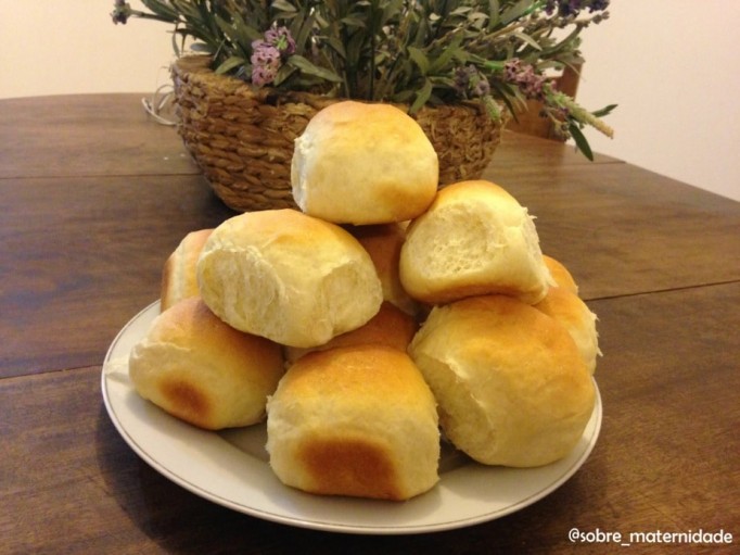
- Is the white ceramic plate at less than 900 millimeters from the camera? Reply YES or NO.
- YES.
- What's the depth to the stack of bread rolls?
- About 553 millimeters.
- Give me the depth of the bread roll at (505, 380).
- About 503 millimeters.
